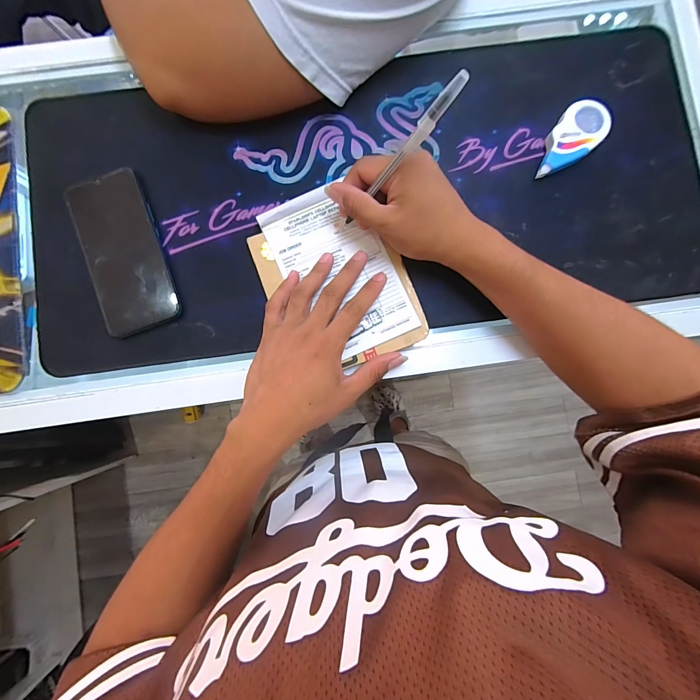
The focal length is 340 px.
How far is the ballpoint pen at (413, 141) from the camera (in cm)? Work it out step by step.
Opposite edges: (466, 70), (373, 196)
Actual span across the line of sight ≈ 12.6 cm
Span in the image = √((466 − 373)² + (196 − 70)²) = 157 px
Distance = focal length × actual span / span in the image = 340 × 12.6 / 157 = 27.3 cm
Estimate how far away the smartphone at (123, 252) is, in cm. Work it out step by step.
Opposite edges: (99, 177), (147, 329)
Actual span across the line of sight ≈ 16.1 cm
Span in the image = √((147 − 99)² + (329 − 177)²) = 159 px
Distance = focal length × actual span / span in the image = 340 × 16.1 / 159 = 34.4 cm
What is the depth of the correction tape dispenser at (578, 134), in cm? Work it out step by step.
Opposite edges: (606, 107), (534, 179)
Actual span across the line of sight ≈ 10.3 cm
Span in the image = √((606 − 534)² + (179 − 107)²) = 102 px
Distance = focal length × actual span / span in the image = 340 × 10.3 / 102 = 34.3 cm
